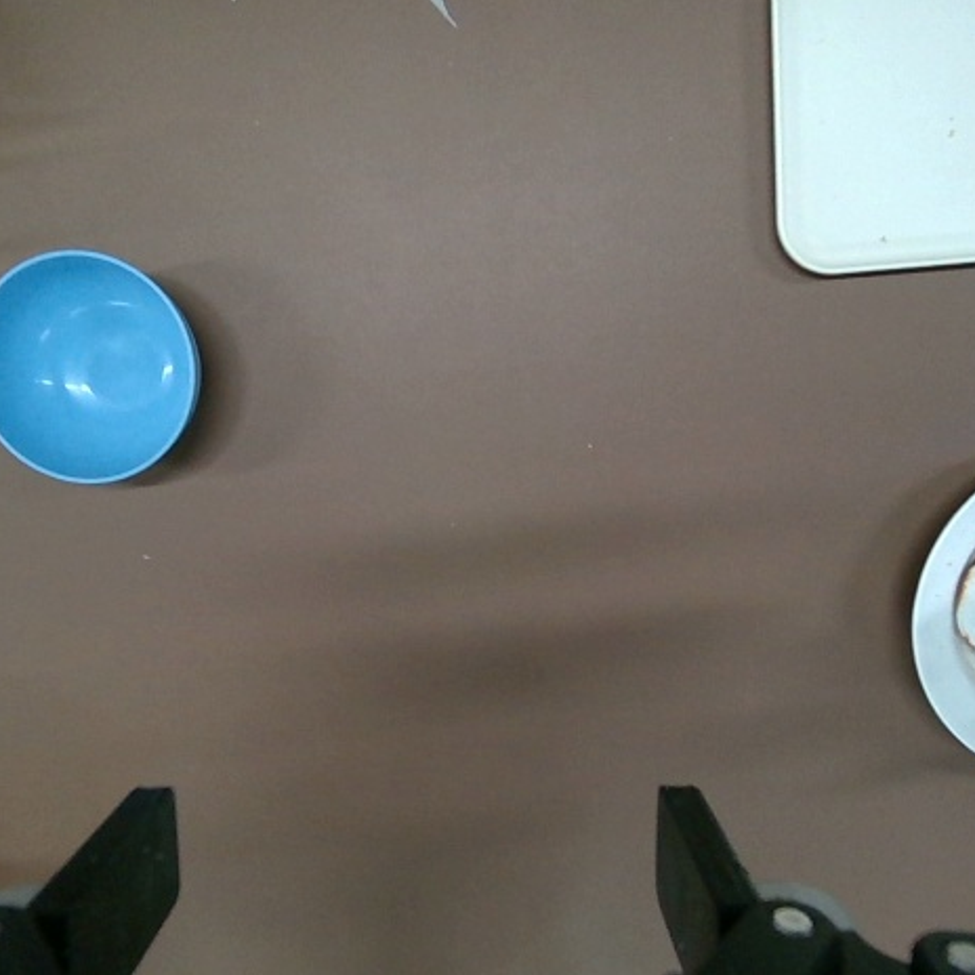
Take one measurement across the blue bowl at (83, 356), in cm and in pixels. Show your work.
Physical size ≈ 13.3 cm
Edges: (3, 444), (159, 288)
Apparent size = √((159 - 3)² + (444 - 288)²) = 221 px
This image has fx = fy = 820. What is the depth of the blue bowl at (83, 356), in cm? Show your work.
Distance from the camera = focal length × physical size / apparent size = 820 × 13.3 / 221 = 49.3 cm
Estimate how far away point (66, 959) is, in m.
0.110
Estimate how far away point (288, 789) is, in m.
0.566
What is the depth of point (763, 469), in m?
0.520
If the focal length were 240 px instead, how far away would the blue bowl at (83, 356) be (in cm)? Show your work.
Distance from the camera = focal length × physical size / apparent size = 240 × 13.3 / 221 = 14.4 cm
